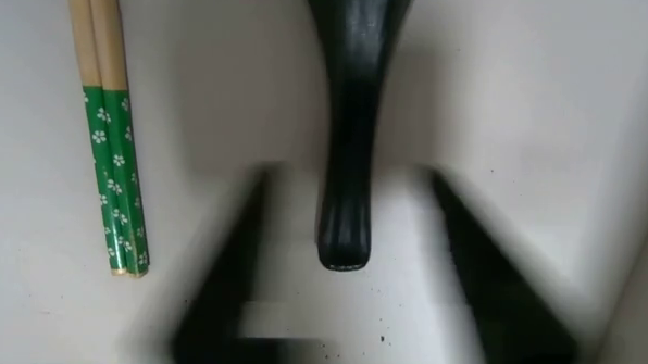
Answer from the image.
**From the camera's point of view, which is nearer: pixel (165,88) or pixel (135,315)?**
pixel (165,88)

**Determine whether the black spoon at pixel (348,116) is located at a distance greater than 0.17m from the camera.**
no

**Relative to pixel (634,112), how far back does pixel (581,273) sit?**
~0.024m

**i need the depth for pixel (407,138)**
~0.143m

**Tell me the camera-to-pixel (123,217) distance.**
~0.137m

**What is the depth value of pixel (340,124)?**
~0.128m

